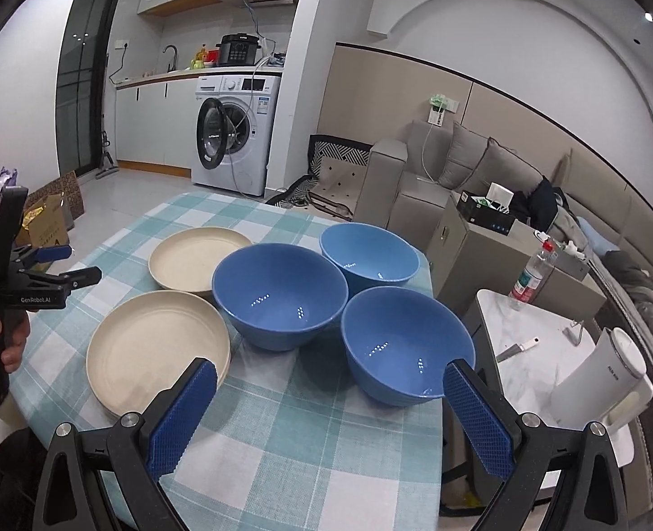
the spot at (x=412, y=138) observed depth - 172 cm
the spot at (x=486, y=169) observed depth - 131 cm
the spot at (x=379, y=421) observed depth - 29 cm
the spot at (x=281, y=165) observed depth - 170 cm
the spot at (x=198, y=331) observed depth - 33 cm
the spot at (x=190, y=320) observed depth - 34 cm
